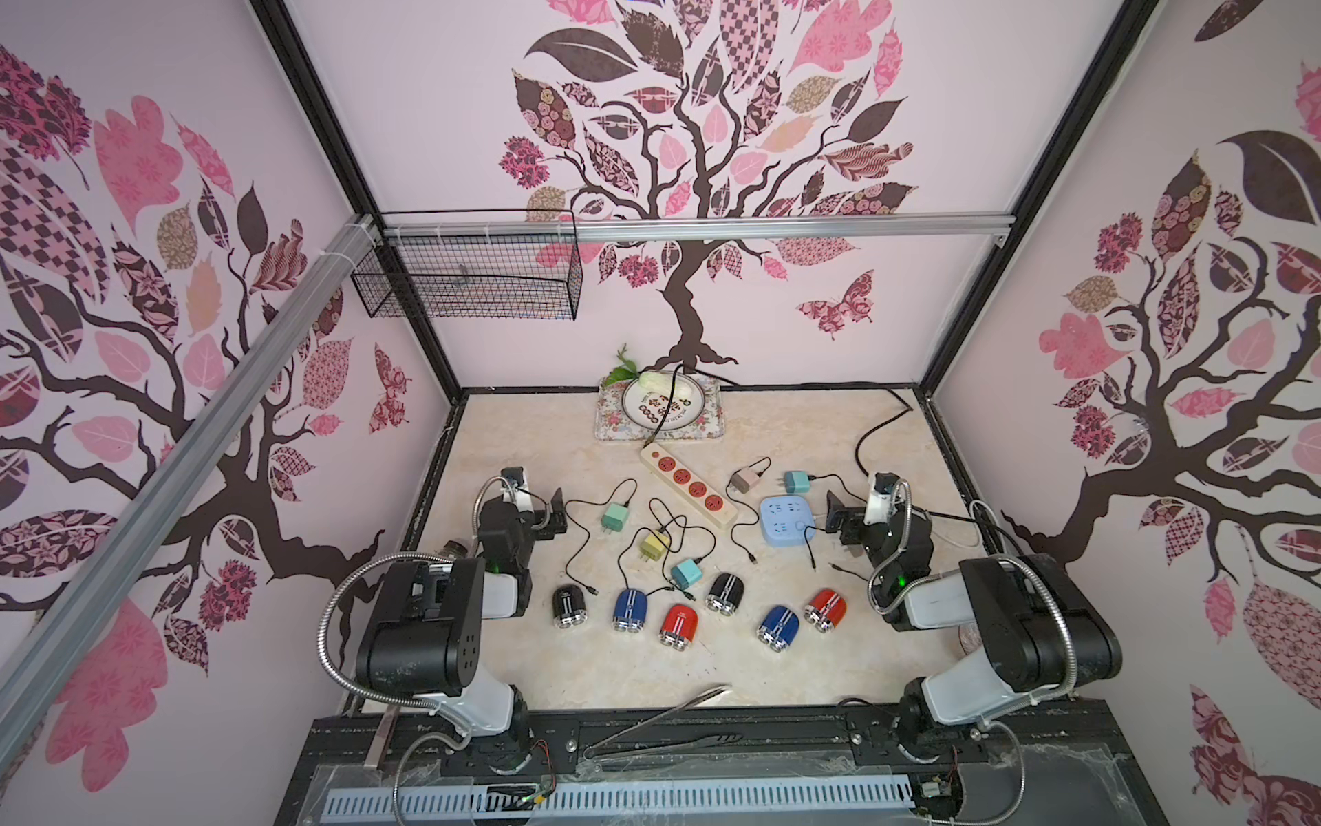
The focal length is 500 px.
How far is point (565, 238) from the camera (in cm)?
92.9
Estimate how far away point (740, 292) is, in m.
1.085
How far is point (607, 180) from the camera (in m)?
0.891
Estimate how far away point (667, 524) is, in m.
0.985
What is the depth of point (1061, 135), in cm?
81.9
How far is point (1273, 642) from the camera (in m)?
0.568
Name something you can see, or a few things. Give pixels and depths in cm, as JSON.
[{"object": "thin black strip cable", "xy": [724, 385], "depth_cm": 125.2}, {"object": "green leaf sprig", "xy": [628, 372], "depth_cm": 121.1}, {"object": "black wire basket", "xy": [458, 265], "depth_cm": 95.6}, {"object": "floral rectangular tray", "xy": [611, 422], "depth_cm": 115.9}, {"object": "metal tongs", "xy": [696, 699], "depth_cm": 78.9}, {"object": "white slotted cable duct", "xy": [786, 791], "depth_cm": 71.9}]
